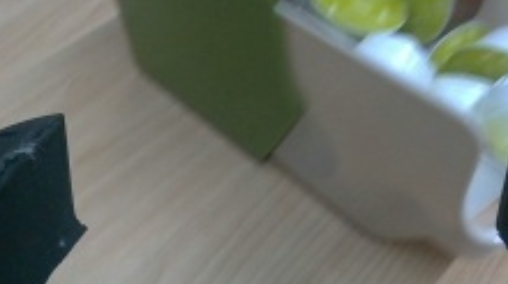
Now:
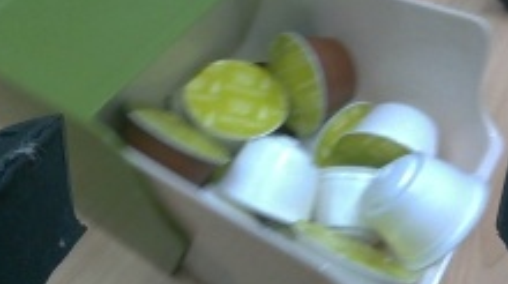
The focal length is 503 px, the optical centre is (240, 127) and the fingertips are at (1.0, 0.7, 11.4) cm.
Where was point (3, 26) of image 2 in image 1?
out of view
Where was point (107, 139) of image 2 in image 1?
out of view
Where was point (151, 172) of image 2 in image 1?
[300, 24]
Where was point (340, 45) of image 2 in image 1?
out of view
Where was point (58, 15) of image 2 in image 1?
out of view
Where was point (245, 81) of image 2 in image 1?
out of view
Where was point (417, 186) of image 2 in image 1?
out of view
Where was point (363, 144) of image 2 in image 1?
[479, 61]
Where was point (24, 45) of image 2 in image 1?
out of view
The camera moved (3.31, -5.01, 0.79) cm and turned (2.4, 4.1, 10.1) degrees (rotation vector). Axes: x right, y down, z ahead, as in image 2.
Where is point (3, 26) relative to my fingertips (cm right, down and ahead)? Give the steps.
Match in image 1: out of view, so can't triangulate
Estimated depth ≈ 24.3 cm
Right of the camera = (x − centre x) × depth / focal length = (3 − 240) × 24.3 / 503 = -11.4 cm
Down from the camera = (y − centre y) × depth / focal length = (26 − 127) × 24.3 / 503 = -4.9 cm
Offset = (right, down, depth) − fingertips = (-11.4, -4.9, 24.3) − (1.0, 0.7, 11.4) = (-12.4, -5.6, 12.9) cm
Between the fingers? no
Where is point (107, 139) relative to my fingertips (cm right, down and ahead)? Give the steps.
Match in image 1: out of view, so can't triangulate
Estimated depth ≈ 18.4 cm
Right of the camera = (x − centre x) × depth / focal length = (107 − 240) × 18.4 / 503 = -4.9 cm
Down from the camera = (y − centre y) × depth / focal length = (139 − 127) × 18.4 / 503 = 0.4 cm
Offset = (right, down, depth) − fingertips = (-4.9, 0.4, 18.4) − (1.0, 0.7, 11.4) = (-5.9, -0.3, 7.0) cm
Between the fingers? no
